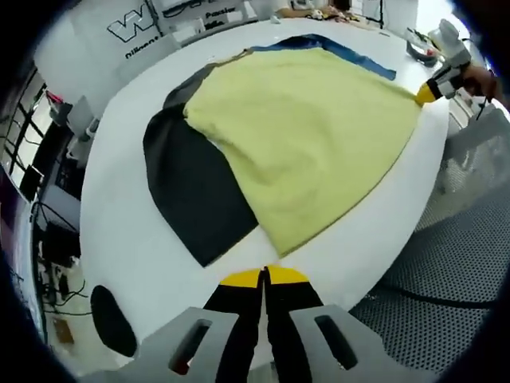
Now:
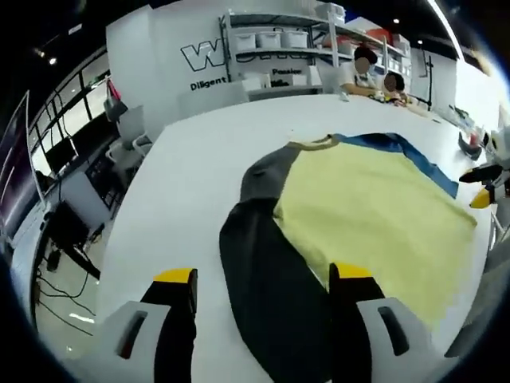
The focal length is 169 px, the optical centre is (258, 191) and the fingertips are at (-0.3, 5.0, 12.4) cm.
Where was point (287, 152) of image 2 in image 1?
[201, 72]
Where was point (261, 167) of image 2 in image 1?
[177, 89]
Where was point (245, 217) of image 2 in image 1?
[159, 126]
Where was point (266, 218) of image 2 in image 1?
[178, 121]
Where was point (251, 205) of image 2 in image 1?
[166, 115]
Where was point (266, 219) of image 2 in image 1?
[178, 122]
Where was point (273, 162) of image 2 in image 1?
[188, 83]
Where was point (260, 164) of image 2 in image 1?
[178, 88]
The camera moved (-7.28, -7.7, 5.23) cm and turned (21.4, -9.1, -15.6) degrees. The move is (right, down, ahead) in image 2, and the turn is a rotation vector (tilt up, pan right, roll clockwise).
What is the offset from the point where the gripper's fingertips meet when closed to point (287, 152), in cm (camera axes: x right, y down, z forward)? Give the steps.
In image 1: (201, 72)
Lens distortion: too large to triangulate
Depth by eye ≈ 34.7 cm
Right of the camera ≈ 6.0 cm
Down from the camera ≈ -8.3 cm
From the fingertips = (right, down, depth) - fingertips = (6.0, -8.3, 34.7) - (-0.3, 5.0, 12.4) = (6.3, -13.3, 22.3) cm
Between the fingers? no
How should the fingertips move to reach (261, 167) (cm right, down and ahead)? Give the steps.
In image 1: (177, 89)
Lens distortion: too large to triangulate
Depth by eye ≈ 30.4 cm
Right of the camera = (x - centre x) * depth / focal length = (261 - 258) * 30.4 / 169 = 0.5 cm
Down from the camera = (y - centre y) * depth / focal length = (167 - 191) * 30.4 / 169 = -4.3 cm
From the fingertips = (right, down, depth) - fingertips = (0.5, -4.3, 30.4) - (-0.3, 5.0, 12.4) = (0.8, -9.3, 18.0) cm
Between the fingers? no
